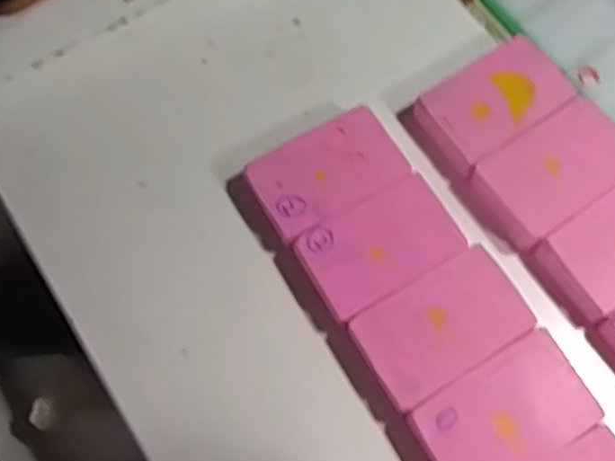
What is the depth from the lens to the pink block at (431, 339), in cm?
29.5
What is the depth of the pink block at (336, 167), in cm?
32.0
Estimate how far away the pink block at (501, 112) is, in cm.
33.6
